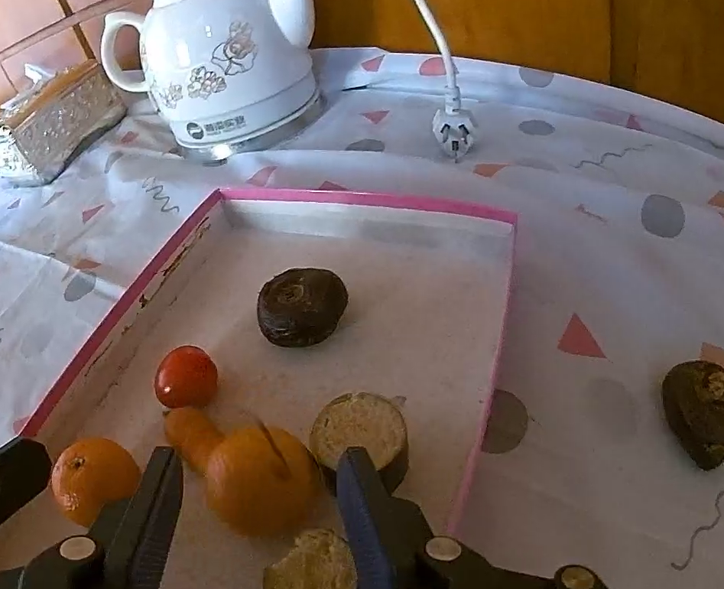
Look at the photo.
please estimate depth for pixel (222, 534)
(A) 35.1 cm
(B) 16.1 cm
(B) 16.1 cm
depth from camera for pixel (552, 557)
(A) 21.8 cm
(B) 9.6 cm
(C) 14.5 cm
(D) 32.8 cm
(C) 14.5 cm
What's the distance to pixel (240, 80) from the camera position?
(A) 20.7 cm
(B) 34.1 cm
(B) 34.1 cm
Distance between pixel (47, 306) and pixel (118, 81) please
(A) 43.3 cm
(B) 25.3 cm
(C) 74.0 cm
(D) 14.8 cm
(B) 25.3 cm
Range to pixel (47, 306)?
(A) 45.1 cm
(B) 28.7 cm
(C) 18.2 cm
(B) 28.7 cm
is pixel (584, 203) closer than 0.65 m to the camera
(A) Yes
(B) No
(A) Yes
